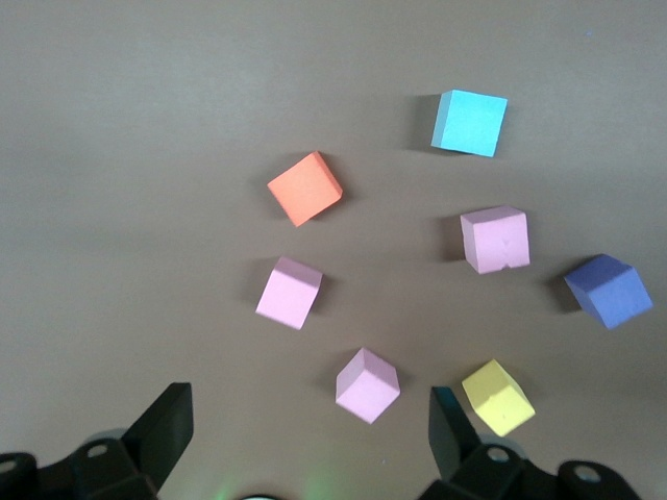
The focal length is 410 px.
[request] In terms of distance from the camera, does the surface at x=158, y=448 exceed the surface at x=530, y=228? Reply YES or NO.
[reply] NO
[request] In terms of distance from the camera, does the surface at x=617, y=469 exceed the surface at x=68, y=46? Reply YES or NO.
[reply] YES
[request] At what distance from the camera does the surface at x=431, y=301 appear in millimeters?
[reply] ~557 millimeters
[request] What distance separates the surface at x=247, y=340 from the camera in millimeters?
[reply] ~583 millimeters
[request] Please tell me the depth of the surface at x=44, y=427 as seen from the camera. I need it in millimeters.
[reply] ~639 millimeters
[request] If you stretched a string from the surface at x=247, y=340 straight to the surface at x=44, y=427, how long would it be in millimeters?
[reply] ~374 millimeters
